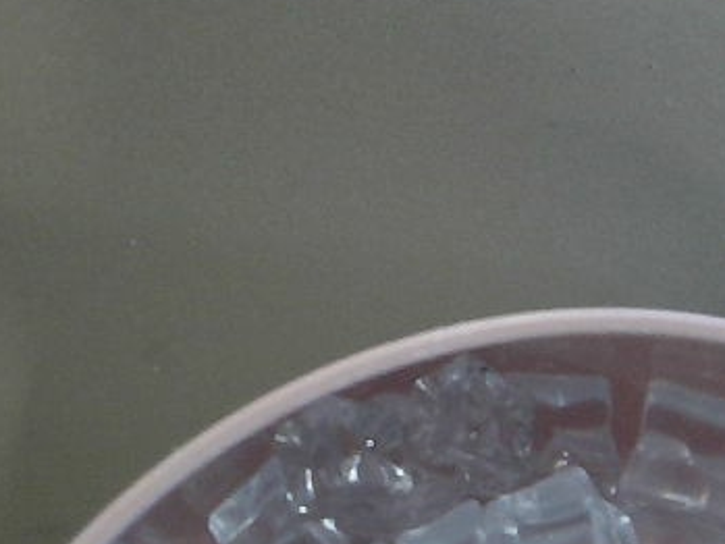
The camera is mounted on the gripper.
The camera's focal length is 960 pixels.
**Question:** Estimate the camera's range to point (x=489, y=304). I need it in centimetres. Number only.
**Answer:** 23.5

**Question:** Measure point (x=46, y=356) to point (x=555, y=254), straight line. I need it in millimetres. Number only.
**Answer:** 125

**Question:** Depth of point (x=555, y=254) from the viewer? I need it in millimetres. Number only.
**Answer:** 236

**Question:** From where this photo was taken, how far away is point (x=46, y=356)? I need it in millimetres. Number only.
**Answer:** 228

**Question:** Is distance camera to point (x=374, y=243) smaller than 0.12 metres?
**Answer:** Nope

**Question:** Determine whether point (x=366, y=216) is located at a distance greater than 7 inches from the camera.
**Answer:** Yep

